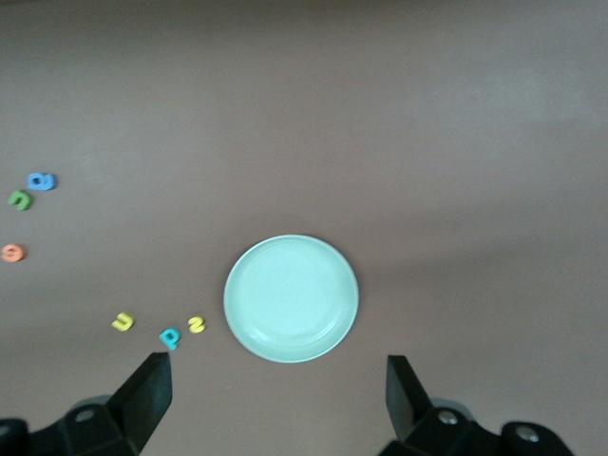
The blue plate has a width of 19.8cm.
